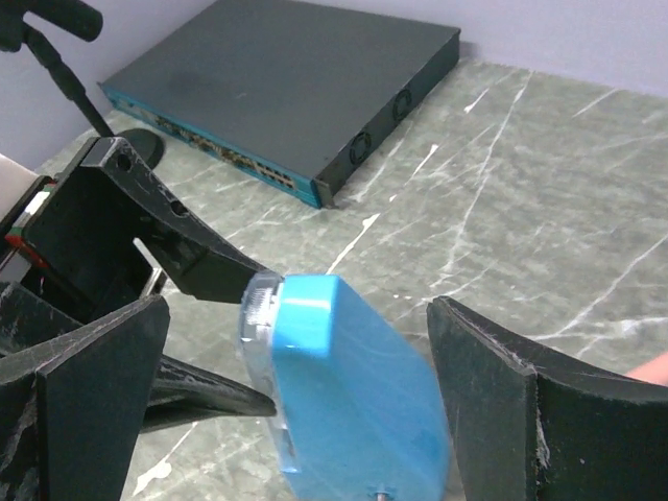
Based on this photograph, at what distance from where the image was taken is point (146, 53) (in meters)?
0.700

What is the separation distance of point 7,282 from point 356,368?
0.137 metres

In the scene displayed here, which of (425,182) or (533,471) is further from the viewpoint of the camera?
(425,182)

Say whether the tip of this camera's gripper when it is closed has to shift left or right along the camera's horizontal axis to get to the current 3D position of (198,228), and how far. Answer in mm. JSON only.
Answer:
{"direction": "left", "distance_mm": 53}

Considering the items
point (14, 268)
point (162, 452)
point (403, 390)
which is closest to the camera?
point (14, 268)

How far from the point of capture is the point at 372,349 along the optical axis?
0.674 ft

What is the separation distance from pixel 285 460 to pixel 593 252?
306mm

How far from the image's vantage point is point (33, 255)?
0.173 meters

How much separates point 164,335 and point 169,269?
9.9 centimetres

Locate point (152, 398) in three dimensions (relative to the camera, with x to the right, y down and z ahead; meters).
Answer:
(-0.079, 0.064, 0.193)

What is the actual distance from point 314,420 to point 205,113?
463 mm

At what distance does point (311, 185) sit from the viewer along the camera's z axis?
0.457 meters

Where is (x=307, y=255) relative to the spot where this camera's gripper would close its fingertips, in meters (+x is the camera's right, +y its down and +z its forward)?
(-0.015, -0.013, 0.304)

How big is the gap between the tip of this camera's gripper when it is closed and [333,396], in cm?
6.6

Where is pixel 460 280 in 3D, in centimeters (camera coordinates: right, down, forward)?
(11.0, 2.6, 40.2)

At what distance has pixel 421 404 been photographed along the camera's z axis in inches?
9.35

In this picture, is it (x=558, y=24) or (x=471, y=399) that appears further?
(x=558, y=24)

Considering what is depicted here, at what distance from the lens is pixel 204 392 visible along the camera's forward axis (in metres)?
0.191

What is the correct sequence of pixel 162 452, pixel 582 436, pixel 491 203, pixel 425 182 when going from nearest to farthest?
pixel 582 436 < pixel 162 452 < pixel 491 203 < pixel 425 182

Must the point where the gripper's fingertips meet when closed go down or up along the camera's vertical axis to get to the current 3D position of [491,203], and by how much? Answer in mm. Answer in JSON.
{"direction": "up", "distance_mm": 64}

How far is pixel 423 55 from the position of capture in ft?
1.761

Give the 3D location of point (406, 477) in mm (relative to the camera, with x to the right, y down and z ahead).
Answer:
(38, 120, 240)

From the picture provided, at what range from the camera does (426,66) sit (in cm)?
52.9

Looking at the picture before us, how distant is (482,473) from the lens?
10.4 centimetres

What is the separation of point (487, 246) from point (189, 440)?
30.7 centimetres

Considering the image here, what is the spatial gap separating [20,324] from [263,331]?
87mm

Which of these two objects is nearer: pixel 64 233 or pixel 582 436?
pixel 582 436
